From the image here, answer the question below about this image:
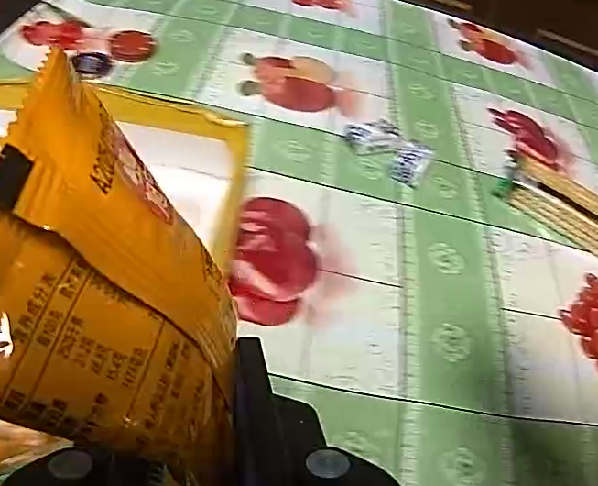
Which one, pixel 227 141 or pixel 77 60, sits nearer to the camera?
pixel 227 141

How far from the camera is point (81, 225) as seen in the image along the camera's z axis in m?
0.070

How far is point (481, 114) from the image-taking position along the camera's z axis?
0.455 meters

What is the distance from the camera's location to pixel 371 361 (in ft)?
0.842

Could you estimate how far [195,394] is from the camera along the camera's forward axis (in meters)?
0.088

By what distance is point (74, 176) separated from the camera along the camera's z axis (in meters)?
0.072

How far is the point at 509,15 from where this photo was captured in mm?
1220

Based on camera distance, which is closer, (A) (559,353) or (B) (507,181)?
(A) (559,353)

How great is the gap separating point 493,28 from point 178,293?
0.625 meters

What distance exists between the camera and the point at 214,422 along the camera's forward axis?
92mm

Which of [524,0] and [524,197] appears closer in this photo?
[524,197]

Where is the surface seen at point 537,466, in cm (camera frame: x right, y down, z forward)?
(11.5, 10.4, 23.4)

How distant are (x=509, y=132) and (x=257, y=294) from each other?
0.289 meters

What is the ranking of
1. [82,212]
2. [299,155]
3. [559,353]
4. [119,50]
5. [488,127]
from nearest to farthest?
[82,212]
[559,353]
[299,155]
[119,50]
[488,127]

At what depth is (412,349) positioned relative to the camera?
0.266 meters

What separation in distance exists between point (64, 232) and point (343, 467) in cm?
5.3

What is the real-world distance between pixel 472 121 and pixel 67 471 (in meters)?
0.428

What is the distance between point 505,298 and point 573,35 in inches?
48.28

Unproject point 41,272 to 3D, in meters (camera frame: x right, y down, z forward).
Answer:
(-0.032, 0.004, 0.066)

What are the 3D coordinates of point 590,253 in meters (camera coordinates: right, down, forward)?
(0.204, 0.010, 0.355)

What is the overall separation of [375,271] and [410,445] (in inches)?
3.86

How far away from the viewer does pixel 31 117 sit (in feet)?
0.227

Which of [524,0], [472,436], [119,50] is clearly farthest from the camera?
[524,0]
